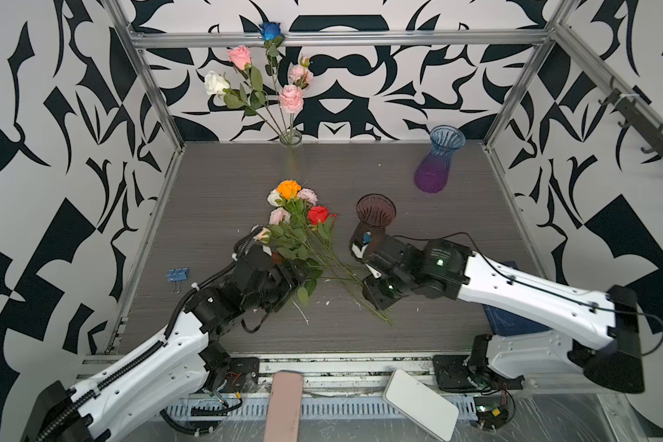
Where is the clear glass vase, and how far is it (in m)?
(290, 137), 0.999 m
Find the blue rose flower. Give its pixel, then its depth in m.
(271, 32), 0.884 m
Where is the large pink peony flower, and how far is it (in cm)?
(290, 96), 88.1 cm
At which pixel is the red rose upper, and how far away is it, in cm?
(317, 215), 97.8 cm
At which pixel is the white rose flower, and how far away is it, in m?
(215, 83), 0.766 m
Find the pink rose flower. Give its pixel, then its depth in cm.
(241, 56), 84.2 cm
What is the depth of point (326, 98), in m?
1.130
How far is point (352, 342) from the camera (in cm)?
80.6
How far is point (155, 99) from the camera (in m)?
1.106
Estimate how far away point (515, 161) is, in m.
1.143
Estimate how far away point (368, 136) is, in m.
1.271
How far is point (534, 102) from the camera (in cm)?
104.9
